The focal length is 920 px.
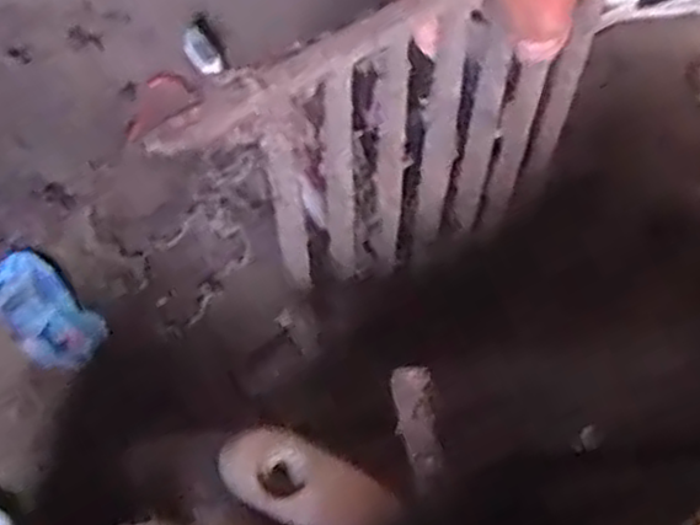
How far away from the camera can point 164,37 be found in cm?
56.8

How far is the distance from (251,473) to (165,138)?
12.2 cm

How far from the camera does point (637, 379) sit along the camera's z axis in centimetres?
51.6

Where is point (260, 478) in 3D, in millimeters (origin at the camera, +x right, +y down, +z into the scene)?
(-32, 76, 322)

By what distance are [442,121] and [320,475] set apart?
148 mm

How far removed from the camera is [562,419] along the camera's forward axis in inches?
19.85

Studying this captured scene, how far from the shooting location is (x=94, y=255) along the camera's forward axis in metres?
0.522

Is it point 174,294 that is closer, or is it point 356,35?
point 356,35

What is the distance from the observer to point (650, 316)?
1.739 ft

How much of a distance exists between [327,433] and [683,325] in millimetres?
210

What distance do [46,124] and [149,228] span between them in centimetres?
8.9

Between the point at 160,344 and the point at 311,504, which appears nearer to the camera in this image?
the point at 311,504

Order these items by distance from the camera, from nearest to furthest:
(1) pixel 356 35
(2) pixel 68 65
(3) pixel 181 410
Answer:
(1) pixel 356 35 → (3) pixel 181 410 → (2) pixel 68 65

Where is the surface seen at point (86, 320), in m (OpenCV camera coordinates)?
(-0.146, 0.032, 0.509)

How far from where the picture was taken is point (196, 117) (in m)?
0.279

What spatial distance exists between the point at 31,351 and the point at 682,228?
0.374m

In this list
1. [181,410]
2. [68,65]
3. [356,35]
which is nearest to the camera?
[356,35]

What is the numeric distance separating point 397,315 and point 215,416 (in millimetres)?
115

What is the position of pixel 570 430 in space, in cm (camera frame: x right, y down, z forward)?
(11.9, 9.1, 50.2)

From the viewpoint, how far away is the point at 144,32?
0.568 metres

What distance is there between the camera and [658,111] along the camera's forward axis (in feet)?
1.883

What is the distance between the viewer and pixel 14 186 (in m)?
0.528
